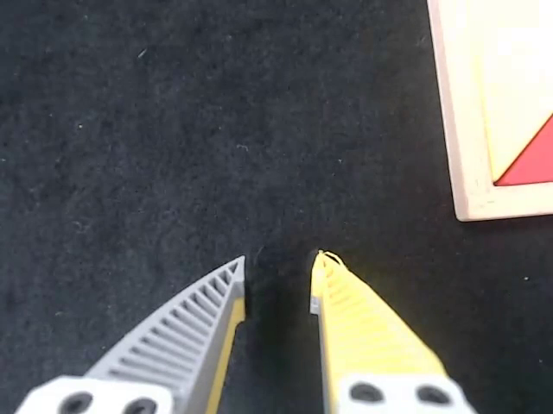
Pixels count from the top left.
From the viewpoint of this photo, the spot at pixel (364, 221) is 13.4 cm away.
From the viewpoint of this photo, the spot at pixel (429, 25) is 14.0 cm away.
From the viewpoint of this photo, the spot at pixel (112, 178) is 13.8 cm away.
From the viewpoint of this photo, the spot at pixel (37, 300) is 13.5 cm away.
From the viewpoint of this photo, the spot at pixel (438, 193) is 13.4 cm away.
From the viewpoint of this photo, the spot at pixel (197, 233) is 13.5 cm away.
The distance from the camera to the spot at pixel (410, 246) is 13.2 cm.
